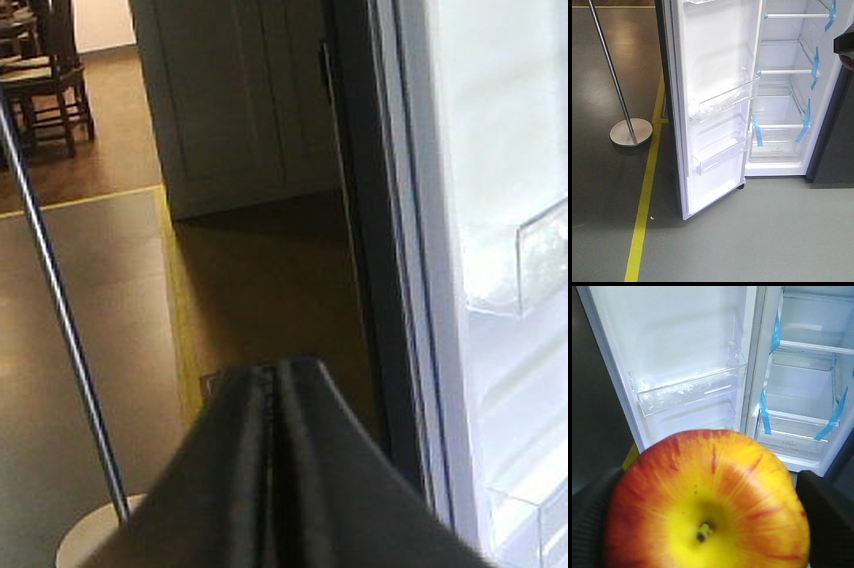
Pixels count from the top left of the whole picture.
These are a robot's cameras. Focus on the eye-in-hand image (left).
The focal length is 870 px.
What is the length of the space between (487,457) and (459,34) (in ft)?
1.359

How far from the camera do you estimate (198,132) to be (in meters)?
3.415

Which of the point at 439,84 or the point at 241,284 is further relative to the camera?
the point at 241,284

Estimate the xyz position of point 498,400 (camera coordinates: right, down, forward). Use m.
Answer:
(0.211, 0.115, 0.906)

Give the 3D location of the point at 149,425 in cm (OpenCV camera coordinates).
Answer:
(-31.3, 32.4, 208.1)

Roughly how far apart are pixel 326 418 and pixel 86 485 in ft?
6.160

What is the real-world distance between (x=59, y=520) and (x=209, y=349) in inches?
27.90

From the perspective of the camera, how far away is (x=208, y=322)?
8.337 feet

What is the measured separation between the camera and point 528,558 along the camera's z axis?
2.880 feet

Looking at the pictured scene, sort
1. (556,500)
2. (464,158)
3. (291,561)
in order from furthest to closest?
1. (556,500)
2. (464,158)
3. (291,561)

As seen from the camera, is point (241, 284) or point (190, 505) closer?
point (190, 505)

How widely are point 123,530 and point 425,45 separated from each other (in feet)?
2.174

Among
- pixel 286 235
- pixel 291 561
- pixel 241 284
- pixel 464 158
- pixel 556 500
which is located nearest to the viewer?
pixel 291 561

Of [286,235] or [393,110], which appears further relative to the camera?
[286,235]

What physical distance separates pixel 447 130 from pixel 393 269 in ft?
0.430

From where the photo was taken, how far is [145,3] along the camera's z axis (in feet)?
10.491

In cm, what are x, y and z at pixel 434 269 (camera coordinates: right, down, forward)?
(12.9, -1.2, 77.2)

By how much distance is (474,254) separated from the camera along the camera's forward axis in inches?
30.28

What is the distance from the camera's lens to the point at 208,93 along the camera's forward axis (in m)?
3.366

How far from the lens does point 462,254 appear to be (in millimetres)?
775

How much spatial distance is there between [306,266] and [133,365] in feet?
2.303

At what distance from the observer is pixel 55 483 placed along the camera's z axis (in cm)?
191.4

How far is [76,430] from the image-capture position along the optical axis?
2.093 metres
